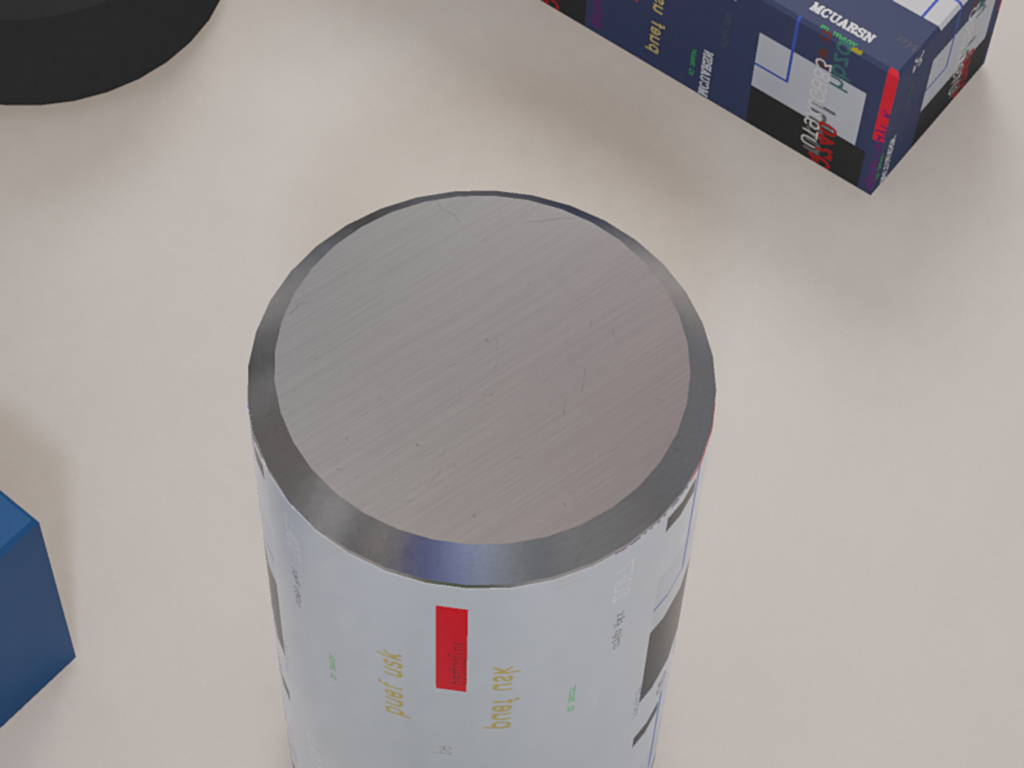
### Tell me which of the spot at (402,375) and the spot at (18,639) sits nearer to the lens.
the spot at (402,375)

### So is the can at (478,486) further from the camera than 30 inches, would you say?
no

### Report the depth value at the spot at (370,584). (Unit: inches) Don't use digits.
thirteen inches

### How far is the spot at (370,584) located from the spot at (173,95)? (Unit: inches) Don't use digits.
eight inches

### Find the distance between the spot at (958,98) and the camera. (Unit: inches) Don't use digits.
twenty-one inches

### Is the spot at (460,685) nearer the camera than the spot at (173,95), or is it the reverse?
the spot at (460,685)

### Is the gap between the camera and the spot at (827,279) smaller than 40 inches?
yes

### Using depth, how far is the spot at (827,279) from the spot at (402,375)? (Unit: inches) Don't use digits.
seven inches

